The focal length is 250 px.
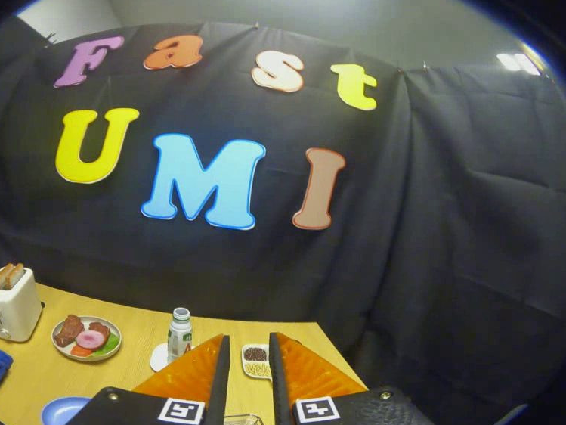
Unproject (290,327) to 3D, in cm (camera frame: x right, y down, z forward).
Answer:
(3.6, 44.4, 75.5)

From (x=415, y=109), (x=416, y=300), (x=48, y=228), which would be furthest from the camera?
(x=415, y=109)

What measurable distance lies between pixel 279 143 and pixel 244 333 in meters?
0.727

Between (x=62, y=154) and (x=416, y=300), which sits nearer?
(x=62, y=154)

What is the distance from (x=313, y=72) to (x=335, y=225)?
72.6 cm

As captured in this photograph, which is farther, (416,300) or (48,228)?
(416,300)

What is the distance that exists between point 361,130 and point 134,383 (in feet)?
3.897

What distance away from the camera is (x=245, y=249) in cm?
78.1

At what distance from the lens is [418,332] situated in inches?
29.53

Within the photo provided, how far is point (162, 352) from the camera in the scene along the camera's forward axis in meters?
0.480

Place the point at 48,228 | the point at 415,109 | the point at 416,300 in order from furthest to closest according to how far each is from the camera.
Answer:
the point at 415,109, the point at 416,300, the point at 48,228

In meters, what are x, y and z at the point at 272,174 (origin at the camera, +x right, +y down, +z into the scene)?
(-0.033, -0.149, 0.831)

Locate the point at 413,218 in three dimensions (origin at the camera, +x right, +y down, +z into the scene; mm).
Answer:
(574, 12, 981)

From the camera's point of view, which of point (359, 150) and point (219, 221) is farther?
point (359, 150)

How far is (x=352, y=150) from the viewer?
36.08 inches

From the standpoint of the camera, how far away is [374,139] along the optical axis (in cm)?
95.1

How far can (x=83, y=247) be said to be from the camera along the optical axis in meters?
0.621

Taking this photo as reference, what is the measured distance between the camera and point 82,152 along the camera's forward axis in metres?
0.620

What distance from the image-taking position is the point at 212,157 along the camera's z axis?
770 millimetres

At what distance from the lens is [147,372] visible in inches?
15.38

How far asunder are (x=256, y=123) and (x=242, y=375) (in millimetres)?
871

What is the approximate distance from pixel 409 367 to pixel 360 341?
326mm

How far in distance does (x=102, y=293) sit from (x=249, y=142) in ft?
2.570
